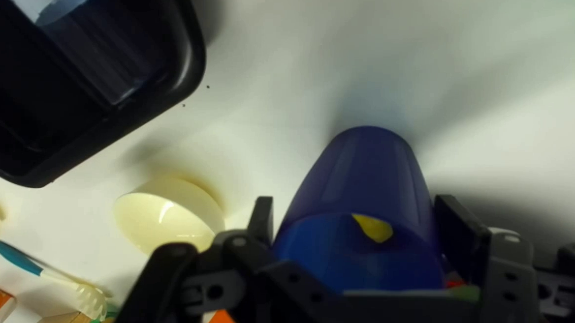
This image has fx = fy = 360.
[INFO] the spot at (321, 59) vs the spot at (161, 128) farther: the spot at (161, 128)
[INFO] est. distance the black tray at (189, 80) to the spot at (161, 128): 3 inches
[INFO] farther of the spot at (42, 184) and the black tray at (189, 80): the spot at (42, 184)
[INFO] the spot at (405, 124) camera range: 8 inches
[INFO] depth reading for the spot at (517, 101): 7 inches
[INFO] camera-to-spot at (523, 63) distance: 6 inches
